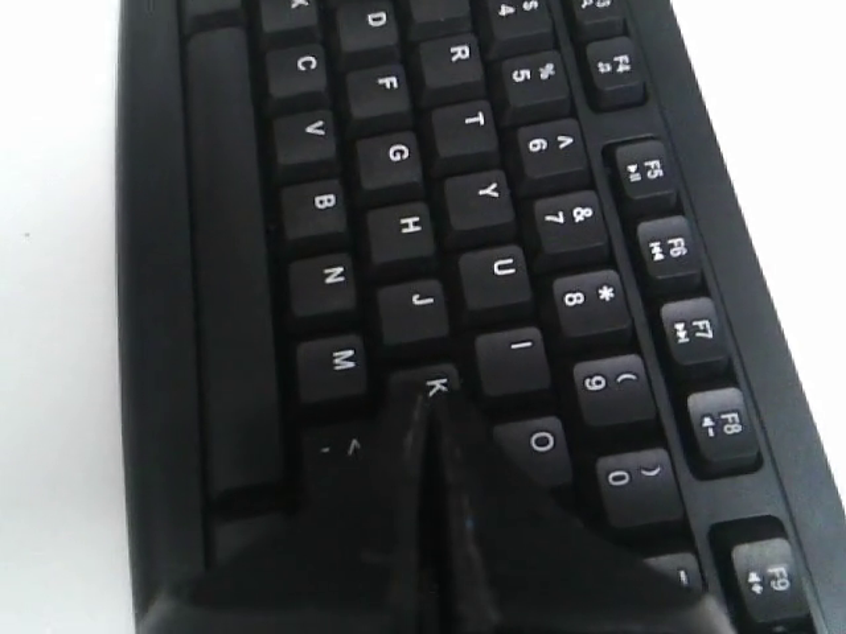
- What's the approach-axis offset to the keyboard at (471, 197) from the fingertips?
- Approximately 0.046 metres
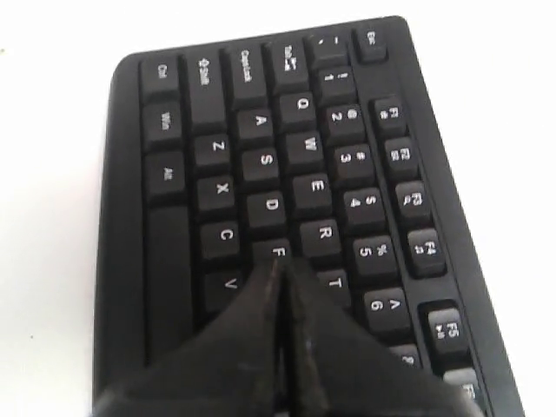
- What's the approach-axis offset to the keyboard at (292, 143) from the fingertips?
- Approximately 0.071 metres
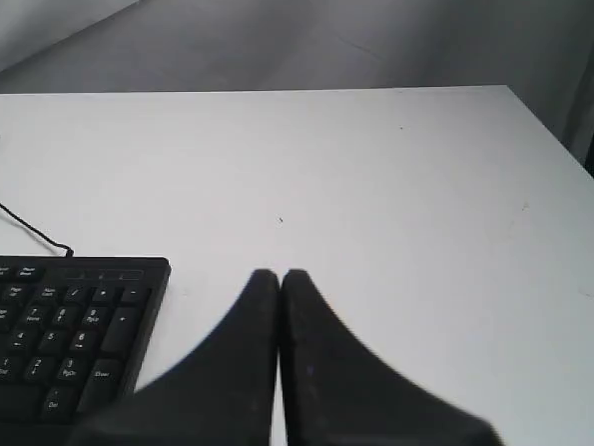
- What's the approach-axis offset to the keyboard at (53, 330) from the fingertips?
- Approximately 0.163 metres
